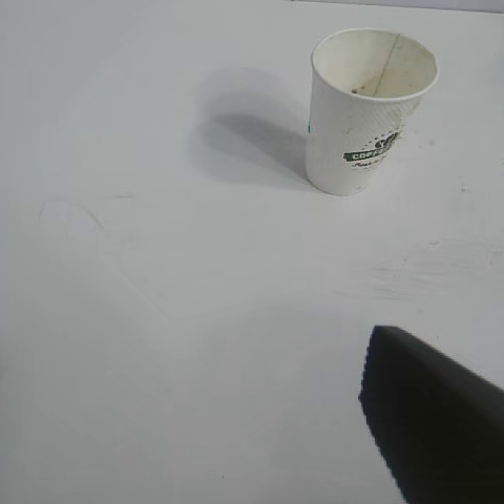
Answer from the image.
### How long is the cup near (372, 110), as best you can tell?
~12.7 centimeters

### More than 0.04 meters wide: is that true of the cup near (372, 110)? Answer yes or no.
Yes

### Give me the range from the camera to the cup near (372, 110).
~36.7 centimeters

